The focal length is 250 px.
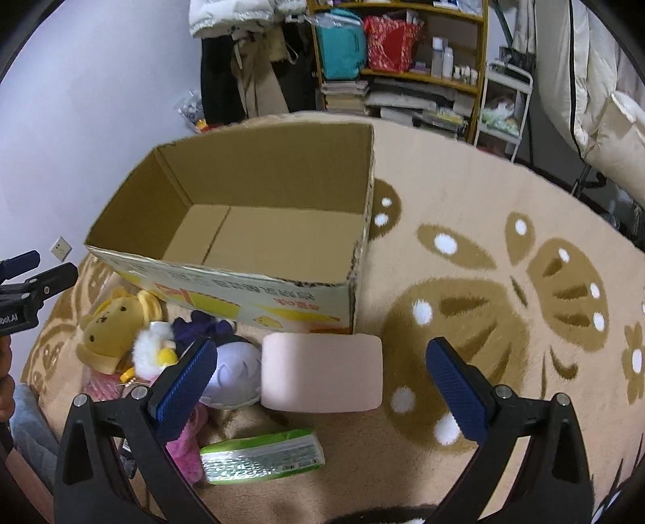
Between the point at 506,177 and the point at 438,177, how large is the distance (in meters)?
0.140

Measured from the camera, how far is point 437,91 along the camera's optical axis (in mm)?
766

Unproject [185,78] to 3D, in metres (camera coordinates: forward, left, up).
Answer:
(0.803, 0.662, 0.912)

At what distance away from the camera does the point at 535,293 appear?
189mm

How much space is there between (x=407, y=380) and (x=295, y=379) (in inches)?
3.69

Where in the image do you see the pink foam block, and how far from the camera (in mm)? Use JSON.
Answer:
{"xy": [323, 373], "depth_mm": 140}

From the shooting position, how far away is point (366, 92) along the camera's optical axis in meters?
0.875

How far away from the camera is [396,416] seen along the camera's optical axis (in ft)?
0.524

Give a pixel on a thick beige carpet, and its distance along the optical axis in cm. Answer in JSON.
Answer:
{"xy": [484, 258], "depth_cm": 22.2}

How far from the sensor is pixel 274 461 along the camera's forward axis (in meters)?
0.110

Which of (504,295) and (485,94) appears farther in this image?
(485,94)

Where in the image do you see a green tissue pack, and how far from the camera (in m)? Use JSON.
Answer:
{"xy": [262, 458], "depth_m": 0.111}

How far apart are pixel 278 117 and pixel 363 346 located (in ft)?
1.855

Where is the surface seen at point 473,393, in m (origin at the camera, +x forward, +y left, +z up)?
(0.062, -0.049, -0.041)

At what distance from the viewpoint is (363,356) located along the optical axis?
0.147m

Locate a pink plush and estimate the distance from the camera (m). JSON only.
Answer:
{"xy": [186, 443], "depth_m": 0.120}

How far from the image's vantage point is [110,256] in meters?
0.140

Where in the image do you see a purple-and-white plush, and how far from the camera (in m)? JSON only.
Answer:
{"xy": [236, 375], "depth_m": 0.146}

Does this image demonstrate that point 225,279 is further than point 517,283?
No

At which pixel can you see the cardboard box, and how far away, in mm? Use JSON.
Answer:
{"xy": [258, 226], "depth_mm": 271}

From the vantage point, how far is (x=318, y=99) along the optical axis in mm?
970

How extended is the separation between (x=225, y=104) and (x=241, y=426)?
115.8 centimetres

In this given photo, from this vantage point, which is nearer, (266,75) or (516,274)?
(516,274)
